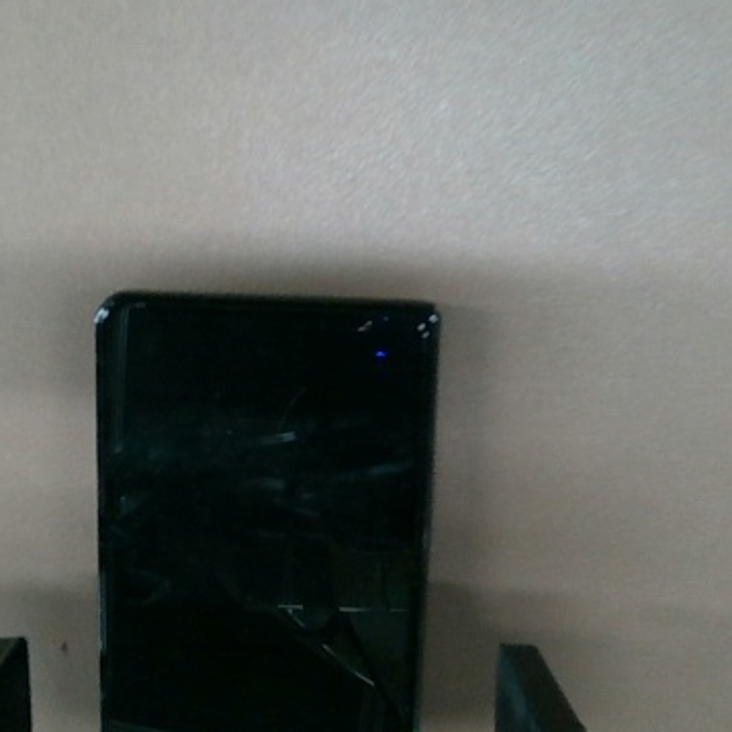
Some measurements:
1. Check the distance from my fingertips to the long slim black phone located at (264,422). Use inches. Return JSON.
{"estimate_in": 2.0}
